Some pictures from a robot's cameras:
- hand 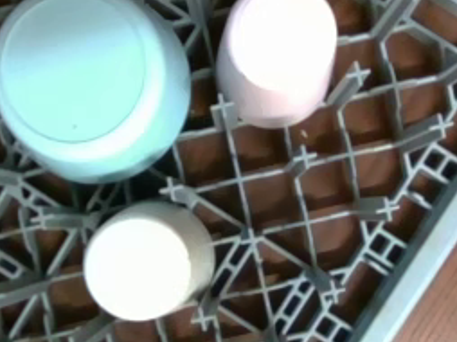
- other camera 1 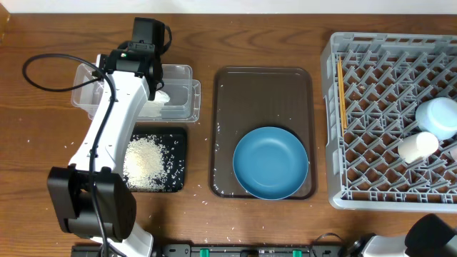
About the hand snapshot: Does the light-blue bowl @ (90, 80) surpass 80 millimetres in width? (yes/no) Yes.
